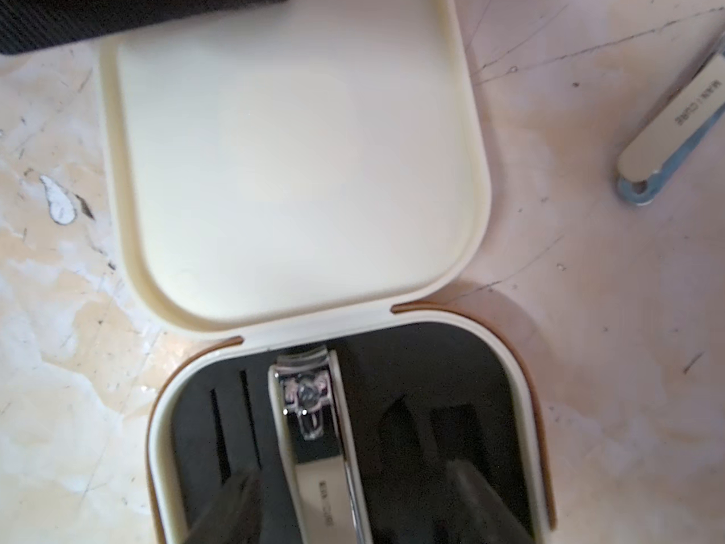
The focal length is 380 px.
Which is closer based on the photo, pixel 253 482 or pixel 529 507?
pixel 253 482

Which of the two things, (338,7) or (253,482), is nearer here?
(253,482)

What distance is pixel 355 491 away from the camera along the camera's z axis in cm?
11.2

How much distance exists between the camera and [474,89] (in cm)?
12.5

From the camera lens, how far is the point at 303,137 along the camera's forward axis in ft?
0.394

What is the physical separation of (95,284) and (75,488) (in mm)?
65

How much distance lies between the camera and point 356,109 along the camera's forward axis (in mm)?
122

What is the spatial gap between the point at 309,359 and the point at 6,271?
0.350 feet

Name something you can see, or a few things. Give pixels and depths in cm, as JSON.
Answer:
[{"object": "cream-handled clipper", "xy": [319, 430], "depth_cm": 11.1}, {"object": "cream case", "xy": [302, 152], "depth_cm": 12.0}]

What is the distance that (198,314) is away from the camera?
0.120 metres

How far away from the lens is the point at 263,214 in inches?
4.70

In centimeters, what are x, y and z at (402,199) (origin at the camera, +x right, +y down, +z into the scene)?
(1.2, -2.1, 12.3)

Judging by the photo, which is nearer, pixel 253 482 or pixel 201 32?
pixel 253 482

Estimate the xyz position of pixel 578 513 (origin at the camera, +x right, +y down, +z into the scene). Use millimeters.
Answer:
(69, 73, 125)

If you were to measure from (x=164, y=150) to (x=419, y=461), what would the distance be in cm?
12.0

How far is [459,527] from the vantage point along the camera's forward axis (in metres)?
0.089

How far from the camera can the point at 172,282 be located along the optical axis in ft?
0.393

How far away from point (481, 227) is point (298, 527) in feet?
0.336
